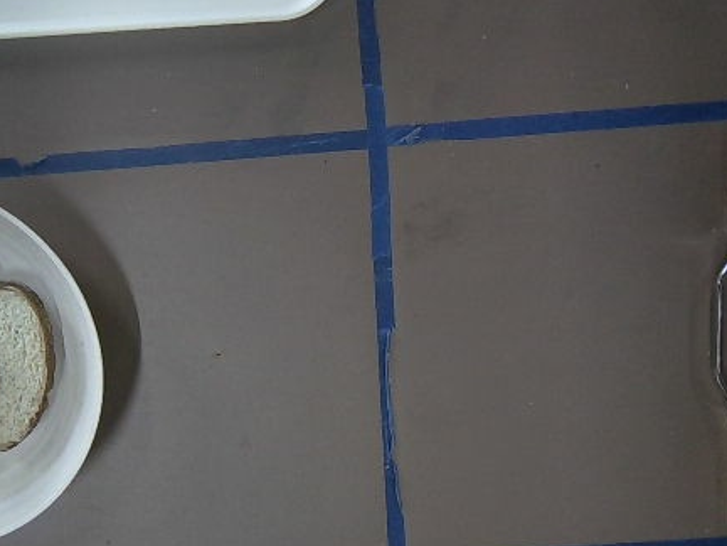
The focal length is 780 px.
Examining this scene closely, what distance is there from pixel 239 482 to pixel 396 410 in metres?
0.10

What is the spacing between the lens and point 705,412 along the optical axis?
0.44m

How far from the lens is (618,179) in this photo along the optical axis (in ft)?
1.37

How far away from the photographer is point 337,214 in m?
0.41

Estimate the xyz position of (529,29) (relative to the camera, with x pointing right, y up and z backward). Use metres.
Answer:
(0.083, 0.122, -0.407)

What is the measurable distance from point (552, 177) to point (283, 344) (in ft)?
0.55

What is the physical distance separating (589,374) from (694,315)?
6.2cm

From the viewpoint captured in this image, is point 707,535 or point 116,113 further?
point 707,535

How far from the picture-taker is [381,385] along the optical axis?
16.86 inches

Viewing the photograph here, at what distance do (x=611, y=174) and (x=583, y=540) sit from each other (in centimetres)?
20.3

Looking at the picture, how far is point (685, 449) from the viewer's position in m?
0.44

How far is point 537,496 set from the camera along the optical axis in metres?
0.44

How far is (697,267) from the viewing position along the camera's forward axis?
1.398 ft

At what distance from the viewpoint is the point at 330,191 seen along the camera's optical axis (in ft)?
1.36

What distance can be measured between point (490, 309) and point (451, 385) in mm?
46

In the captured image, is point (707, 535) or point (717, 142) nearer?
point (717, 142)

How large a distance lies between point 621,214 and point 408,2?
15.5 cm

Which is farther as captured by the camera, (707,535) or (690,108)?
(707,535)

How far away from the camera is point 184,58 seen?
1.319 ft

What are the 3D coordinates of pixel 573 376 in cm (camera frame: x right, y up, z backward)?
(11.3, -5.6, -43.1)

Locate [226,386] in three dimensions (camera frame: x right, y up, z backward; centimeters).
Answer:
(-7.6, -6.3, -42.5)
